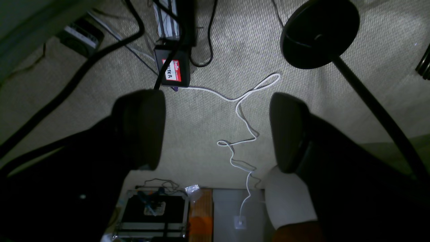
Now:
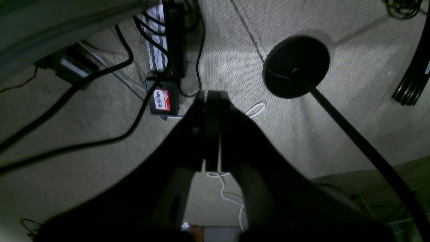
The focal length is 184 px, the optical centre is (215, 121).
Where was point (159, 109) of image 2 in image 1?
[169, 80]
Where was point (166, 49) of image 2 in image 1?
[175, 13]
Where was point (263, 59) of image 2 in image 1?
[283, 24]
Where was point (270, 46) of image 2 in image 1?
[292, 8]
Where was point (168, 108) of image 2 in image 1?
[178, 79]
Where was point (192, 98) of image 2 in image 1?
[203, 67]
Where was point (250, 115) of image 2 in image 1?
[263, 86]
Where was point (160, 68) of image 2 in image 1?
[169, 34]
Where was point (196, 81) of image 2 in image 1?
[207, 49]
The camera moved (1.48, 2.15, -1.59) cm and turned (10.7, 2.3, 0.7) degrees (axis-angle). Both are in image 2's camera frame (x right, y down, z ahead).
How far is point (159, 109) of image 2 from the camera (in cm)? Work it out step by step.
Match in image 1: (169, 80)
Lens distortion: small
Without the rotation = (169, 80) rotated by (-10.7, -2.3, -0.7) degrees = (162, 115)
Parallax in y = 115 − 109 = 6 px, too small to triangulate
Depth ≈ 64.0 cm
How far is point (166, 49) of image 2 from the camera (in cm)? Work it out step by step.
Match in image 1: (175, 13)
Lens distortion: small
Without the rotation = (175, 13) rotated by (-10.7, -2.3, -0.7) degrees = (170, 55)
Parallax in y = 55 − 49 = 6 px, too small to triangulate
Depth ≈ 56.2 cm
